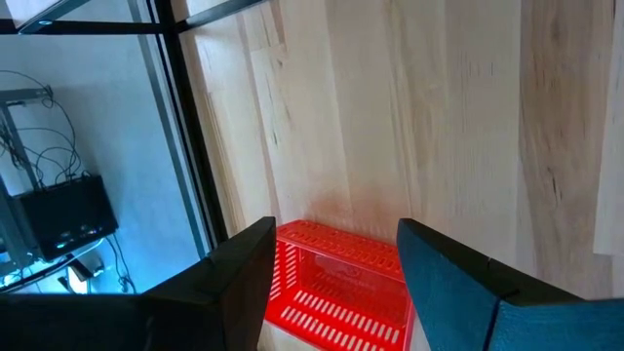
* **the red basket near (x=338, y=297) height off gripper centerline, wrist view (cm):** down by 18.6
* **TCP approach distance the red basket (cm):** 18.4
